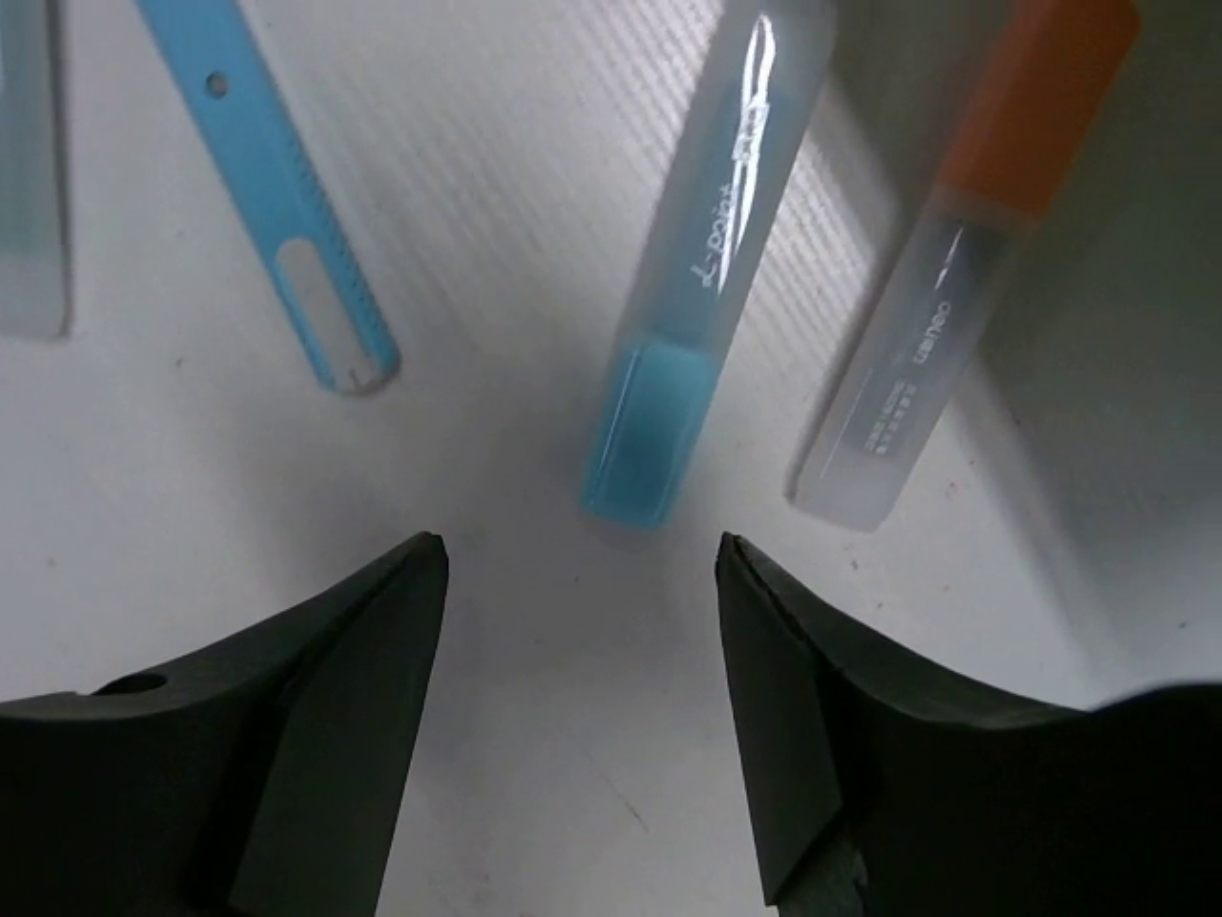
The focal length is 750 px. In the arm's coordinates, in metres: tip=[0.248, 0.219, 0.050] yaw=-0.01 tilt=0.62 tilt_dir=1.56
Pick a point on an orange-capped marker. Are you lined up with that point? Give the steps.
Orange-capped marker: pixel (1062, 48)
Where the gripper would land if it went straight down: (585, 509)
Error right in the picture ≈ 0.093 m
Error up in the picture ≈ 0.096 m
Picture right, in the arm's axes = (cos(yaw), sin(yaw)) = (cos(-0.01), sin(-0.01)) = (1.000, -0.010)
Picture up, in the arm's axes = (-sin(yaw), cos(yaw)) = (0.010, 1.000)
Move = error right × picture right + error up × picture up = 0.093 × (1.000, -0.010) + 0.096 × (0.010, 1.000) = (0.094, 0.095) m
Target = tip + move = (0.248, 0.219) + (0.094, 0.095) = (0.342, 0.314) m
Distance to move = √(0.094² + 0.095²) = 0.134 m
Lined up (within 0.02 m)? 0.134 ≥ 0.02, so no
